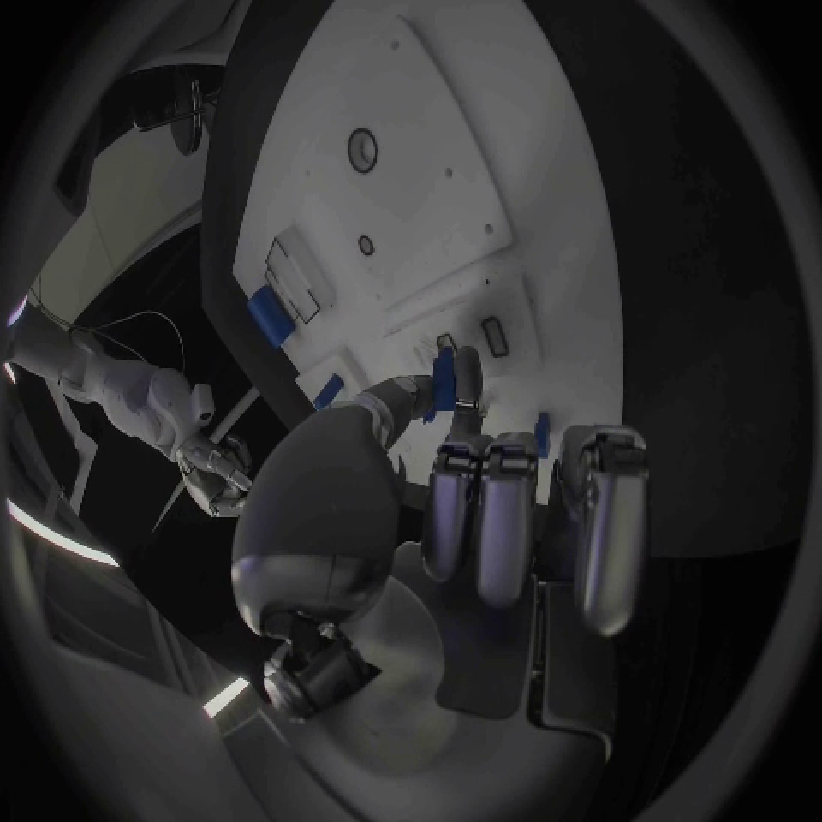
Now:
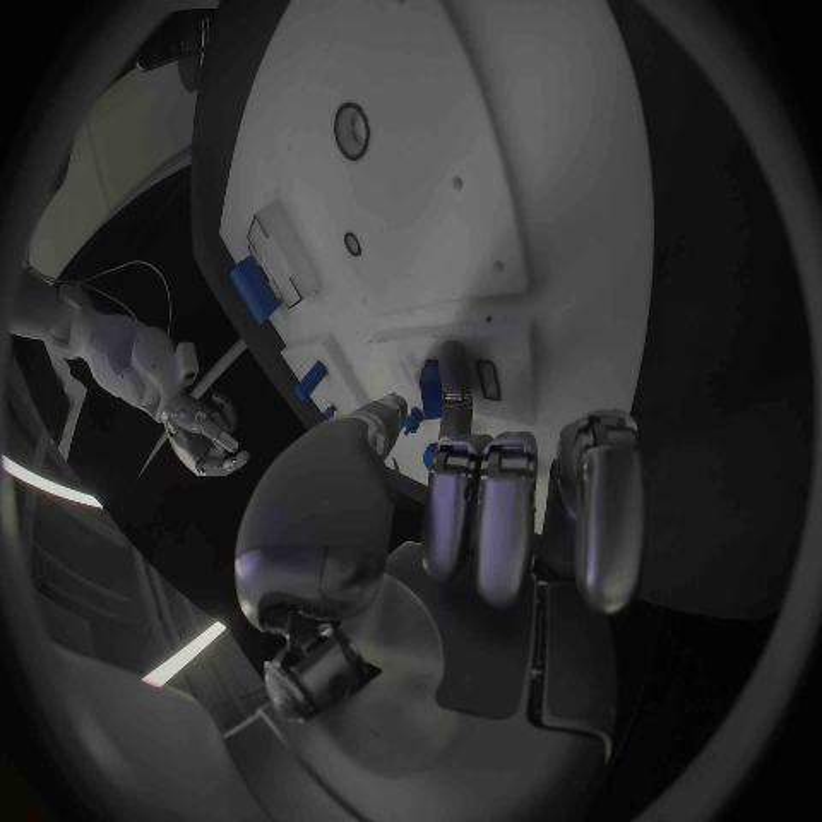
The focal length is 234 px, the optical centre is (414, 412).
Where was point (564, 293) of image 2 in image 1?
[543, 239]
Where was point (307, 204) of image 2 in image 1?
[322, 222]
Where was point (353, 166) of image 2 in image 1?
[364, 179]
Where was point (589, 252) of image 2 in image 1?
[555, 199]
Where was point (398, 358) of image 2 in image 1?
[411, 345]
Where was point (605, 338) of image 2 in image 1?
[583, 266]
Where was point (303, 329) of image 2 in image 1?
[317, 351]
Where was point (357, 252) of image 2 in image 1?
[370, 252]
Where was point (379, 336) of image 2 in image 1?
[392, 330]
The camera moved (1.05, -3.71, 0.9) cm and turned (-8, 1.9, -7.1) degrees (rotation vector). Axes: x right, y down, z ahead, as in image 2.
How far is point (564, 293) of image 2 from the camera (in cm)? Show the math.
Match in image 1: (543, 239)
Lens distortion: too large to triangulate
Depth ≈ 8.1 cm
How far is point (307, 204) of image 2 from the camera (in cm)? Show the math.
Match in image 1: (322, 222)
Lens distortion: too large to triangulate
Depth ≈ 12.2 cm
